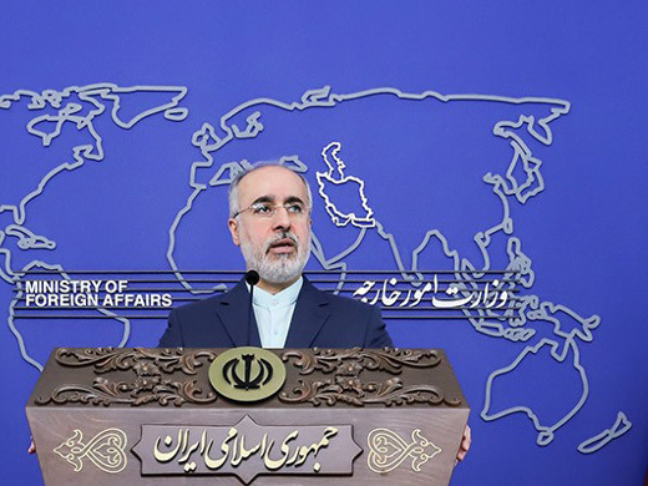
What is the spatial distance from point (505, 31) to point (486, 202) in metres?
0.53

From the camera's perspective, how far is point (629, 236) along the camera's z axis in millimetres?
7627

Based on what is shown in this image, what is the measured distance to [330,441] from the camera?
4142mm

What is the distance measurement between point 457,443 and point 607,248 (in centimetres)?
357

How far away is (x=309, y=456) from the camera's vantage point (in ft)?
13.5

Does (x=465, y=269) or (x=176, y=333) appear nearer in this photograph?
(x=176, y=333)

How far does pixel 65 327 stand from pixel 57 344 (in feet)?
0.21

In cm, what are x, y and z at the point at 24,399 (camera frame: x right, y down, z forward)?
(-88, 46, 754)

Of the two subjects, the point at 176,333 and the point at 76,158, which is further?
the point at 76,158

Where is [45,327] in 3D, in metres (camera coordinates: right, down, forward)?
(-0.82, 0.25, 7.54)

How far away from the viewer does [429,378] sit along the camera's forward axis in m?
4.31

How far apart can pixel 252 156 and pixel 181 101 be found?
269mm

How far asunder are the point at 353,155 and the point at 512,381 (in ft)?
2.67

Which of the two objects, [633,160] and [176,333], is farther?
[633,160]

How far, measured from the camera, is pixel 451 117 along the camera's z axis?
7649mm

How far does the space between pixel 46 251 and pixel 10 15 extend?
73 centimetres

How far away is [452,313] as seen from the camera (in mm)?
7561

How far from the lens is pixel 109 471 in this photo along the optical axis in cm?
410

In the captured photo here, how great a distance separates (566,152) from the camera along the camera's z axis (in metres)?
7.65

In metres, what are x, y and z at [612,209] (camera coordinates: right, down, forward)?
(0.85, -0.10, 7.64)

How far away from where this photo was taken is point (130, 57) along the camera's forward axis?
25.2ft
